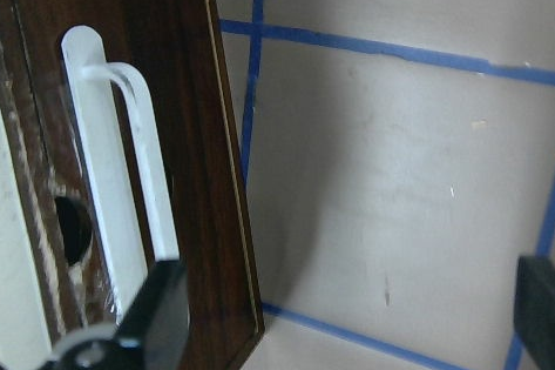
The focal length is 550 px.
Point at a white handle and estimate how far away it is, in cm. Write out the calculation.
Location: (90, 73)
Edge pixels: (87, 173), (161, 158)
Apparent size = √((161 − 87)² + (173 − 158)²) = 76 px
Physical size ≈ 4.0 cm
Depth = focal length × physical size / apparent size = 550 × 4.0 / 76 = 28.9 cm
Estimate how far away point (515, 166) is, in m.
0.38
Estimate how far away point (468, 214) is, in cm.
40.3
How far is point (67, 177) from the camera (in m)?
0.28
